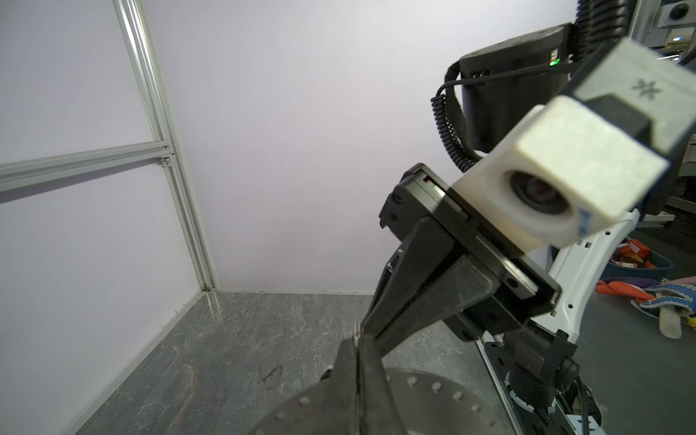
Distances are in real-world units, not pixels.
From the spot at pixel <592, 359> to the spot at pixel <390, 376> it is 63 centimeters.
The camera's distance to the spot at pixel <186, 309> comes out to 66 centimeters.
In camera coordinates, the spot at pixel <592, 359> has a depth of 48 centimeters.
